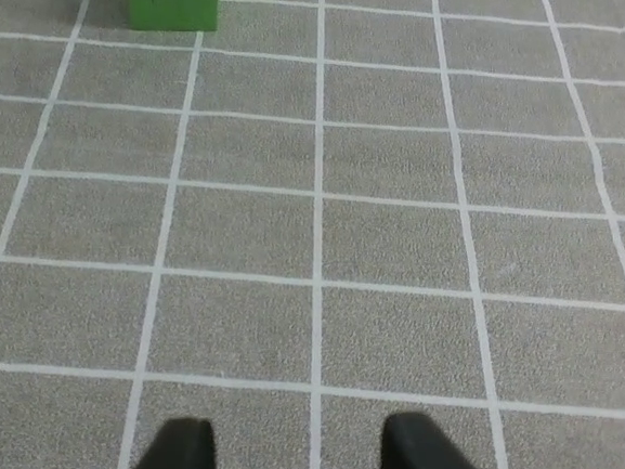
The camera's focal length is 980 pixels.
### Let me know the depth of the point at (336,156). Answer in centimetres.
Around 33.5 centimetres.

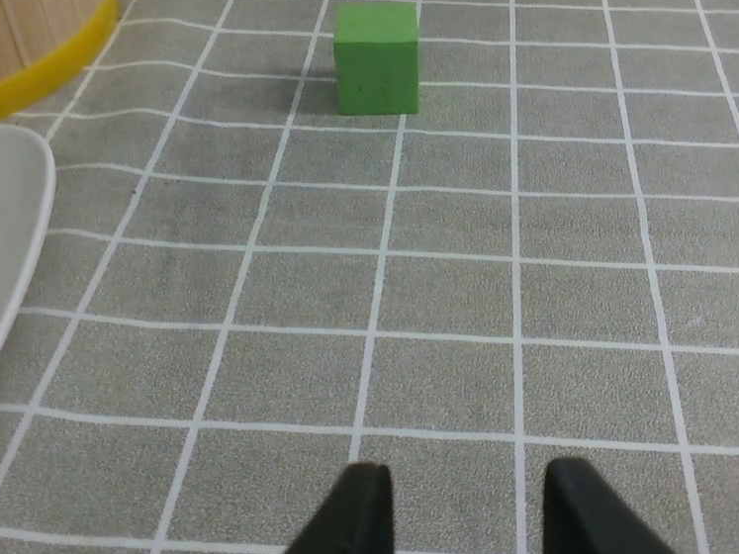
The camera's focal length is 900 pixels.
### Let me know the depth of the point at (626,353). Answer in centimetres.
Around 28.0 centimetres.

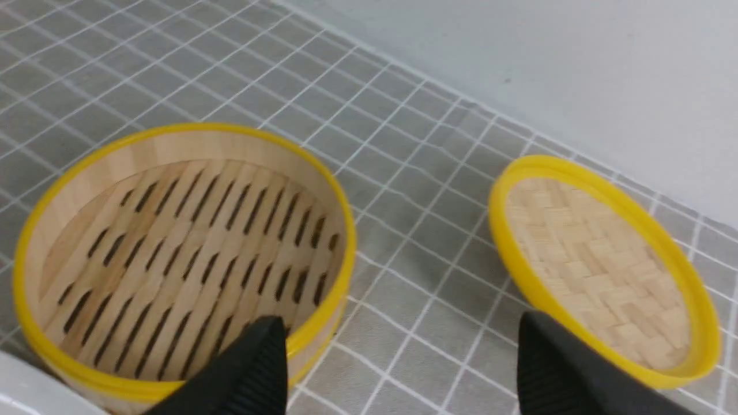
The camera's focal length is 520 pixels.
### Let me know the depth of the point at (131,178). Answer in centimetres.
Around 42.8 centimetres.

